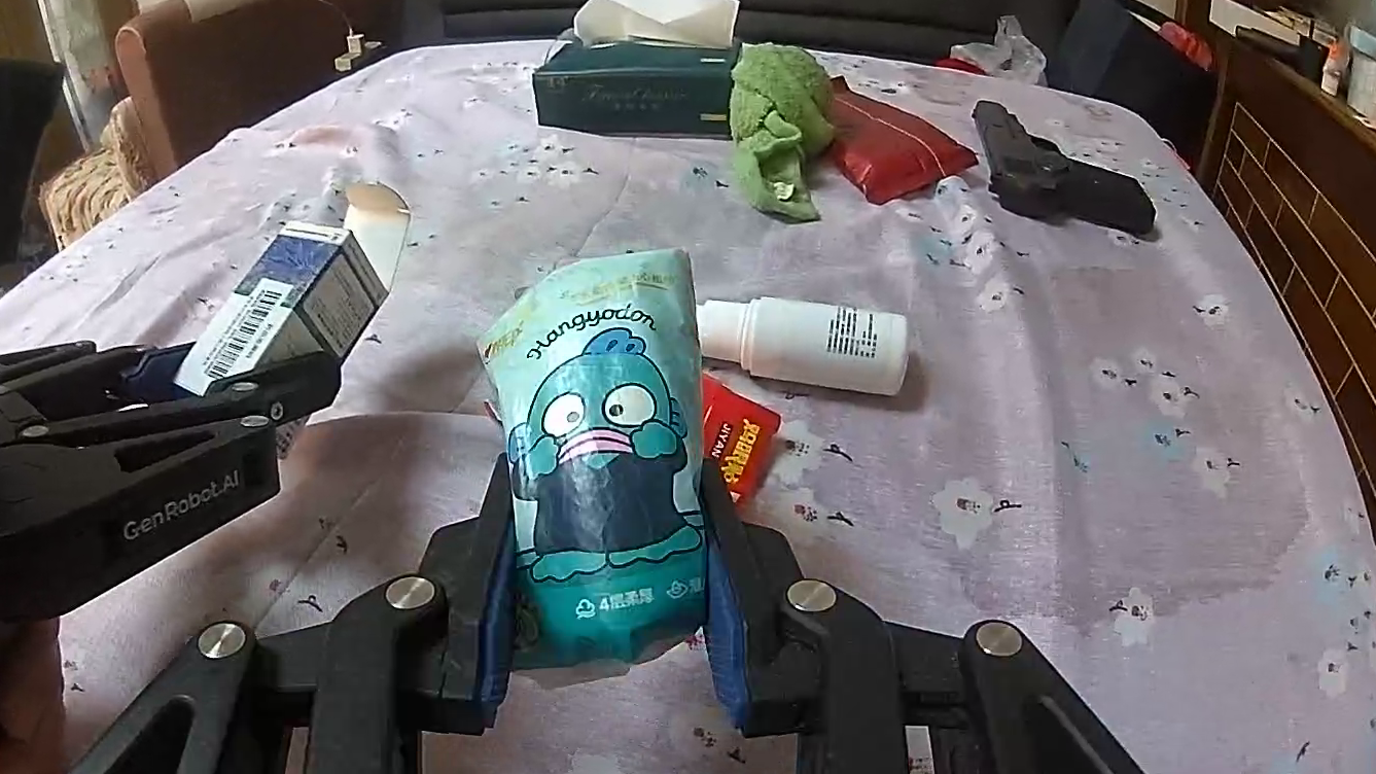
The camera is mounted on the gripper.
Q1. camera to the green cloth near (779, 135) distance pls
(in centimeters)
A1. 34.8 centimeters

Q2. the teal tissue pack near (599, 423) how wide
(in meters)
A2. 0.033 meters

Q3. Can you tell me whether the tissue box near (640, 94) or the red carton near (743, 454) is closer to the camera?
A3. The red carton

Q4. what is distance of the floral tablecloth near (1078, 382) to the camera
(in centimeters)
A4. 20.6 centimeters

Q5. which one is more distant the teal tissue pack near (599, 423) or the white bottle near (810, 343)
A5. The white bottle

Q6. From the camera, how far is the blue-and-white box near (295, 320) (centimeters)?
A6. 18.5 centimeters

